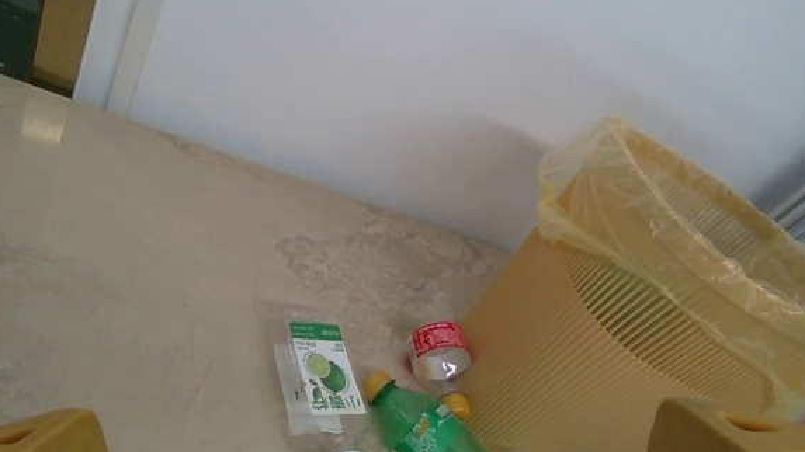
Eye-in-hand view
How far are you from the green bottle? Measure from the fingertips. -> 40.7 centimetres
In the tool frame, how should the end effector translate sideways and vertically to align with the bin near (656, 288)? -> right: 20.6 centimetres / down: 14.0 centimetres
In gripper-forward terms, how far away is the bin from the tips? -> 26.8 centimetres
